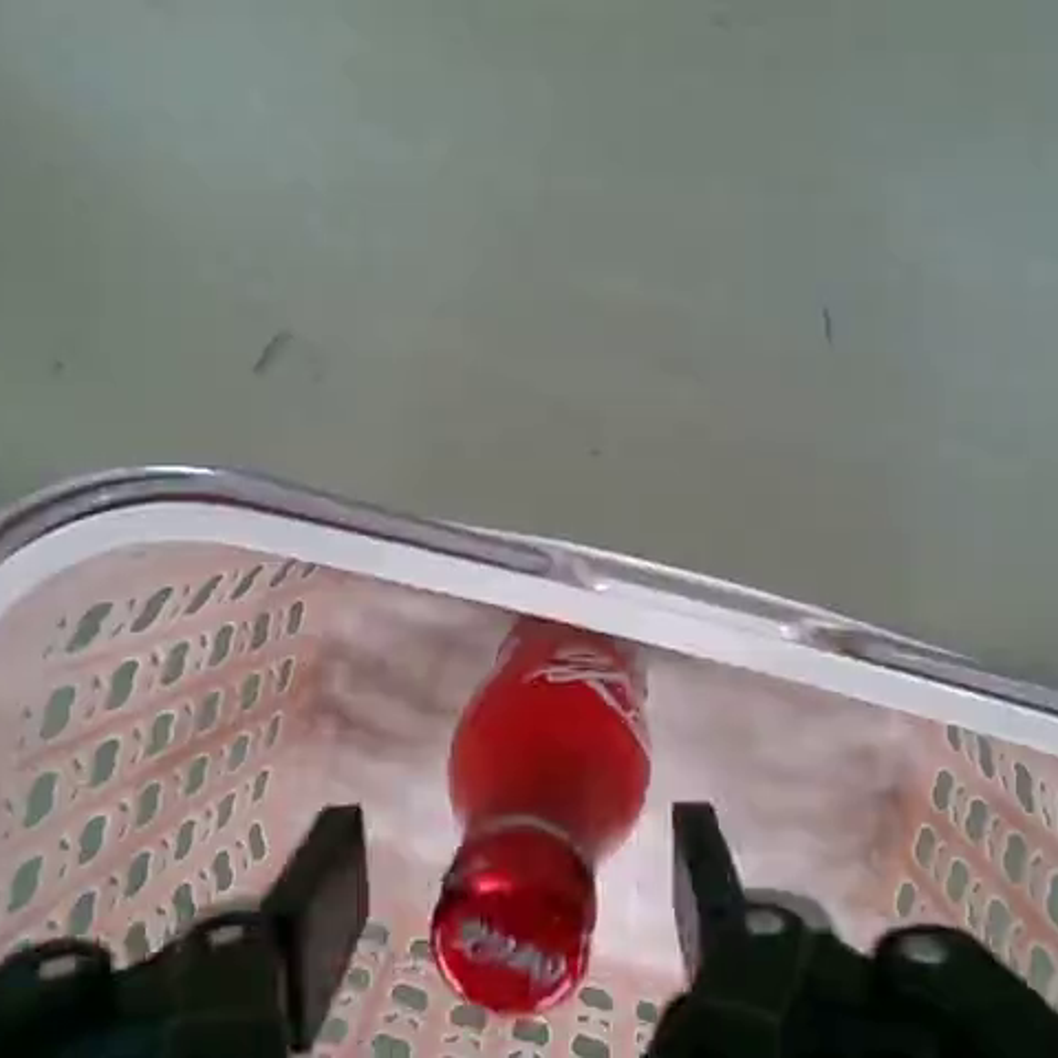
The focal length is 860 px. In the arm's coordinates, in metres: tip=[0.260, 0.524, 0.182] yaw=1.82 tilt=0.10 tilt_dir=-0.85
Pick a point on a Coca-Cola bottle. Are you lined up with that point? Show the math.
Coca-Cola bottle: at (536, 794)
Going straight down, the gripper lands at: (529, 814)
Error right in the image ≈ -0.001 m
Error up in the image ≈ -0.004 m
Image right, in the arm's axes = (cos(yaw), sin(yaw)) = (cos(1.82), sin(1.82)) = (-0.247, 0.969)
Image up, in the arm's axes = (-sin(yaw), cos(yaw)) = (-0.969, -0.247)
Move = error right × image right + error up × image up = -0.001 × (-0.247, 0.969) + (-0.004) × (-0.969, -0.247) = (0.004, 0.000) m
Target = tip + move = (0.260, 0.524) + (0.004, 0.000) = (0.264, 0.524) m
Length of the move = √(0.004² + 0.000²) = 0.004 m
Lined up (within 0.02 m)? 0.004 < 0.02, so yes
